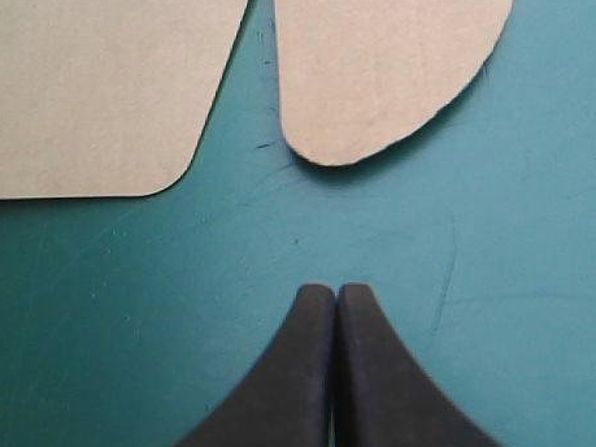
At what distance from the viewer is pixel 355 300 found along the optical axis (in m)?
0.110

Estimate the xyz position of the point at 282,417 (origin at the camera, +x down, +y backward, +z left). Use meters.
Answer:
(0.023, -0.078, 0.002)

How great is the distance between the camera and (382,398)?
0.083 metres

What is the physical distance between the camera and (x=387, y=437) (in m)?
0.074

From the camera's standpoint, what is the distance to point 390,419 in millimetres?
78

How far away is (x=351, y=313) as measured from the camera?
0.106 meters

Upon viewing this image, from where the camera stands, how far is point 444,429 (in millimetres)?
76

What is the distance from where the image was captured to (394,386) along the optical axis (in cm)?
8.6

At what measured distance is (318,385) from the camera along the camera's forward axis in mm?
87

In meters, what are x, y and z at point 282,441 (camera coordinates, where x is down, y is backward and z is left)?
(0.024, -0.073, 0.002)

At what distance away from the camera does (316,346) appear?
0.316 feet
